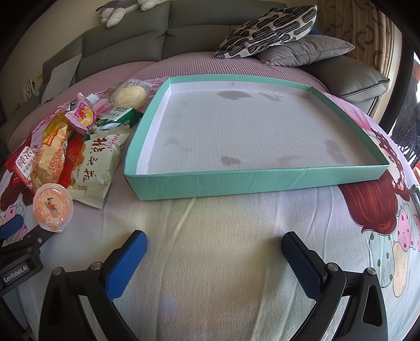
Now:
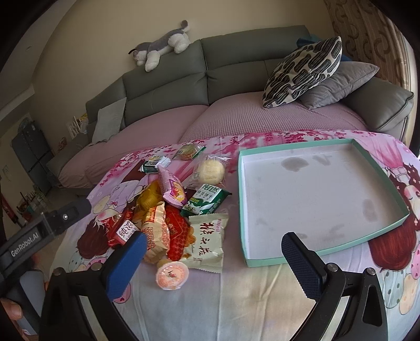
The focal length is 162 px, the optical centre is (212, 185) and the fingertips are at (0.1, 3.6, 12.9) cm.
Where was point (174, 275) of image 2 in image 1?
[54, 206]
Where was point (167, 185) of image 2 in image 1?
[76, 107]
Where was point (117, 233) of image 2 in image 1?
[16, 163]
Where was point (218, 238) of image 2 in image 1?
[108, 157]
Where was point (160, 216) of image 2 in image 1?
[58, 140]
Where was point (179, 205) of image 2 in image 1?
[84, 129]
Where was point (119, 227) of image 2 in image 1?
[18, 155]
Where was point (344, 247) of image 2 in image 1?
[301, 179]
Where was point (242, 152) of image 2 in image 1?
[171, 79]
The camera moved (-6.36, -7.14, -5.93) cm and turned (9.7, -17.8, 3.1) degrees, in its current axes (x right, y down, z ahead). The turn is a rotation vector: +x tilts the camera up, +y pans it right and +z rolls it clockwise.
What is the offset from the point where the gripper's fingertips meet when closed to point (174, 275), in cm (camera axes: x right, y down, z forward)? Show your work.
In image 1: (54, 206)
Lens distortion: too large to triangulate
Depth by eye: about 18.8 cm
Right of the camera: about -5.2 cm
Down from the camera: about 12.0 cm
Offset = (right, down, depth) - fingertips = (-5.2, 12.0, 18.8) - (0.1, 3.6, 12.9) = (-5.3, 8.4, 5.9) cm
Would closing now pinch that exact spot? no
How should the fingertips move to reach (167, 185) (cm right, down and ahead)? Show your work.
In image 1: (76, 107)
Lens distortion: too large to triangulate
Depth by eye: about 27.7 cm
Right of the camera: about -7.9 cm
Down from the camera: about 0.0 cm
Offset = (right, down, depth) - fingertips = (-7.9, 0.0, 27.7) - (0.1, 3.6, 12.9) = (-8.0, -3.6, 14.8) cm
Would closing now pinch that exact spot? no
